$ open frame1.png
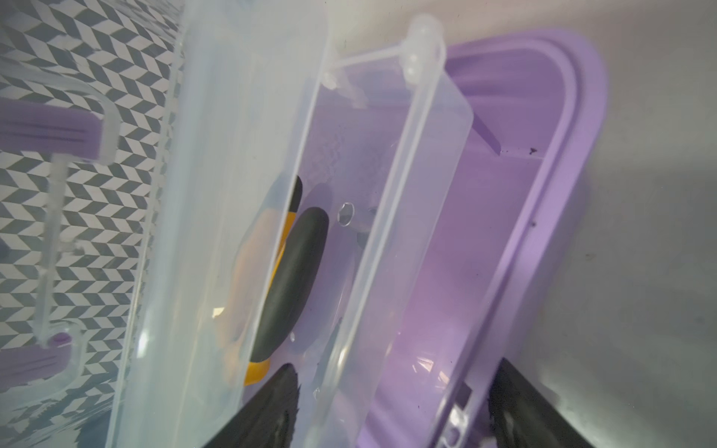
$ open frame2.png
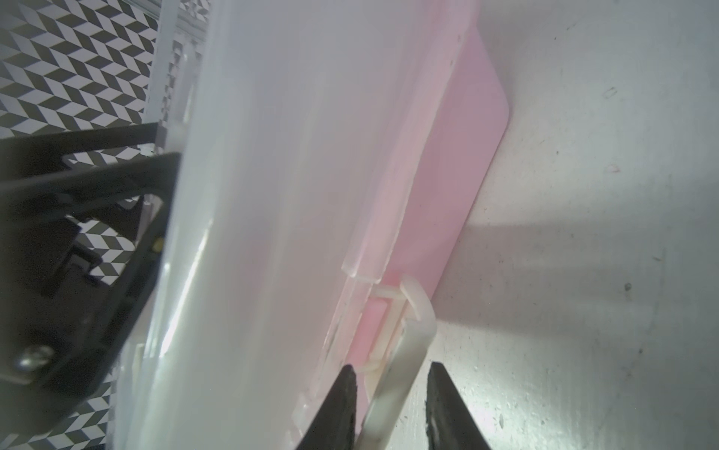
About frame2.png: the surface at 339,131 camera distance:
61 millimeters
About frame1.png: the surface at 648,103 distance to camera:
102 millimeters
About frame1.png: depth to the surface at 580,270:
110 millimeters
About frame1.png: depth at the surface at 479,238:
142 millimeters
